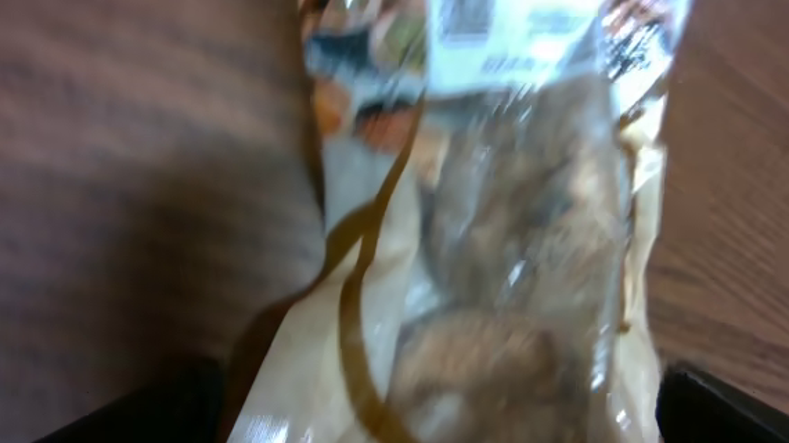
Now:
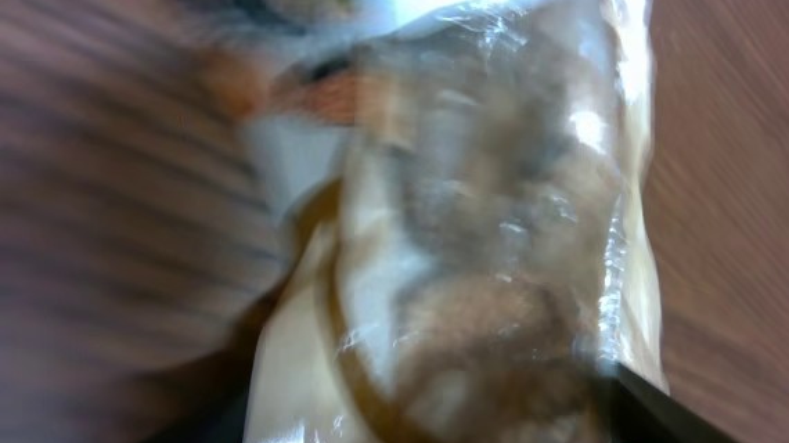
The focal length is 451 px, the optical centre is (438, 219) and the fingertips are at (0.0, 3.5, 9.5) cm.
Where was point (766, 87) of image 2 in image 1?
[775, 109]
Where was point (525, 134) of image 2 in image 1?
[539, 187]
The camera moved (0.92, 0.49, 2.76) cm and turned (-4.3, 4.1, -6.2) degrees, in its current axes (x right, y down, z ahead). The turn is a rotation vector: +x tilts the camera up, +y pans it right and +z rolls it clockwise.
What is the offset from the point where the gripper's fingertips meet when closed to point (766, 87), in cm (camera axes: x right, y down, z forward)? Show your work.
Match in image 1: (775, 109)
Lens distortion: small
Corrected for the turn = (775, 109) rotated by (4.3, -4.1, 6.2) degrees = (744, 113)
Shift in y = 113 - 87 = 26 px
Pixels from centre = 113 - 219 = -106 px
Depth = (focal length * move down - pixels from centre * move ahead) / shift = (451 * 0.49 - (-106) * 2.76) / 26 = (220.99 - (-292.56)) / 26 = 513.55 / 26 = 19.8 cm
Right of the camera: about 14.6 cm
Down from the camera: about -5.9 cm
From the fingertips = (right, down, depth) - fingertips = (14.6, -5.9, 19.8) - (0.0, 3.5, 9.5) = (14.6, -9.4, 10.3) cm
Is that point where the fingertips would close? no
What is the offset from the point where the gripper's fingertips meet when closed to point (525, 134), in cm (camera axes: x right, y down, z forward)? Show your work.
Match in image 1: (539, 187)
Lens distortion: small
Corrected for the turn = (539, 187) rotated by (4.3, -4.1, 6.2) degrees = (511, 163)
Shift in y = 163 - 134 = 29 px
Pixels from centre = 163 - 219 = -56 px
Depth = (focal length * move down - pixels from centre * move ahead) / shift = (451 * 0.49 - (-56) * 2.76) / 29 = (220.99 - (-154.56)) / 29 = 375.55 / 29 = 13.0 cm
Right of the camera = (x - centre x) * depth / focal length = (525 - 438) * 13.0 / 451 = 2.5 cm
Down from the camera = (y - centre y) * depth / focal length = (134 - 219) * 13.0 / 451 = -2.5 cm
From the fingertips = (right, down, depth) - fingertips = (2.5, -2.5, 13.0) - (0.0, 3.5, 9.5) = (2.5, -6.0, 3.5) cm
Is that point where the fingertips would close? no
